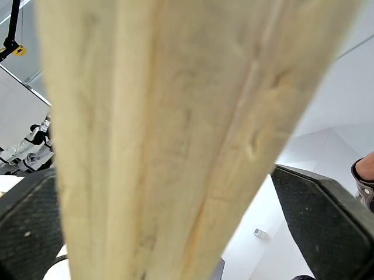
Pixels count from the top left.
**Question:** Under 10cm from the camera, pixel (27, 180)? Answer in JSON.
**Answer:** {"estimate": true}

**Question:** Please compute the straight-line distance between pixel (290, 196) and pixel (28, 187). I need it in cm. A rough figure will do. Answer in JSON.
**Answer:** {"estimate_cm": 10}

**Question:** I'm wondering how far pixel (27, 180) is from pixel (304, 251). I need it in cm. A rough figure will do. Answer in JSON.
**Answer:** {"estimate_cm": 11}

